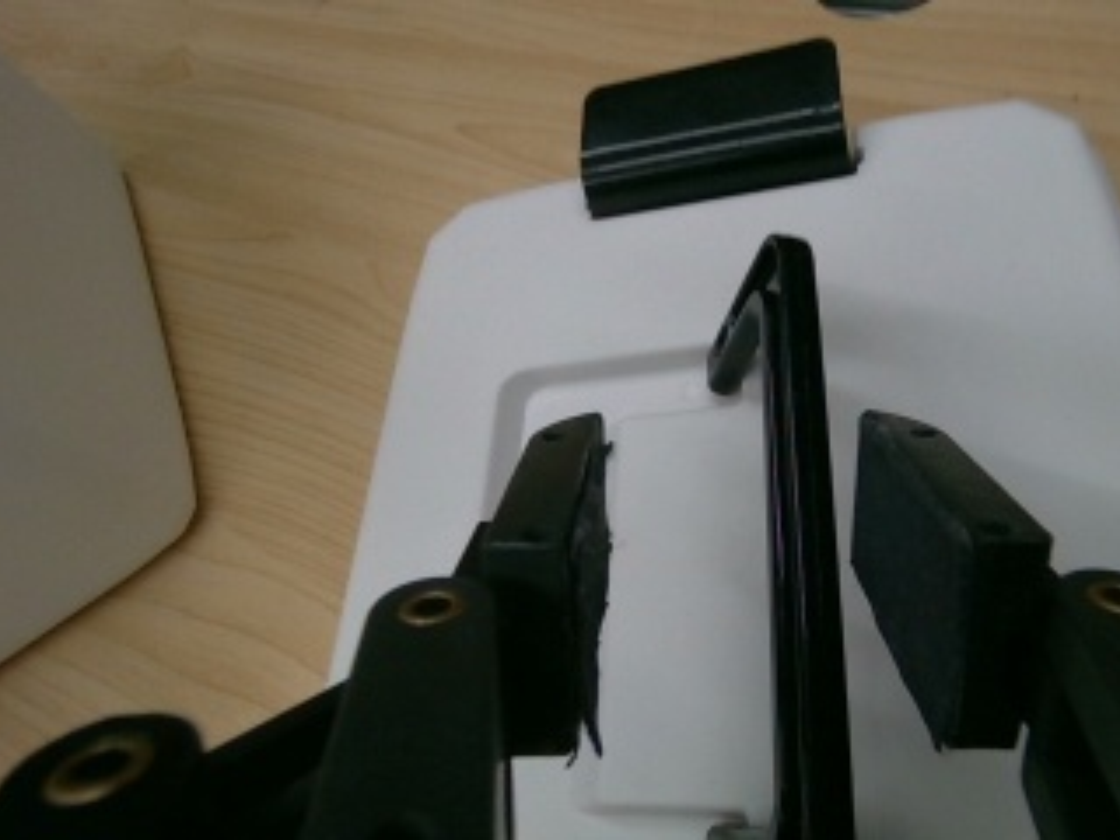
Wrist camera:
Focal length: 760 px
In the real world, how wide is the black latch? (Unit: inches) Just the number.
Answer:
1.3
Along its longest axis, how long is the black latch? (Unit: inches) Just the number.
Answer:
2.5
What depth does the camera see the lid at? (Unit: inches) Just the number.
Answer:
6.5
